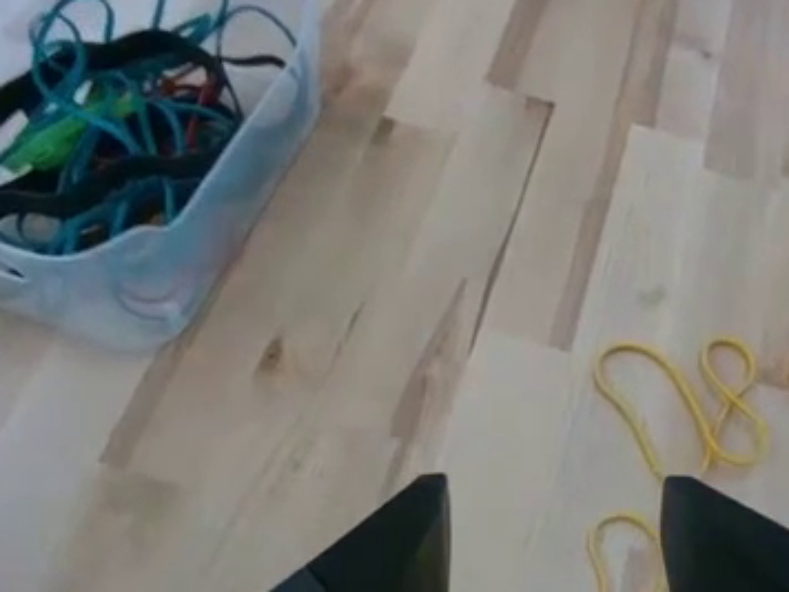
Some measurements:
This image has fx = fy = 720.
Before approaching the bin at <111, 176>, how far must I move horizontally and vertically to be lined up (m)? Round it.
0.18 meters left, 0.03 meters up
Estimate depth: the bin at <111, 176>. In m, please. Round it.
0.31 meters
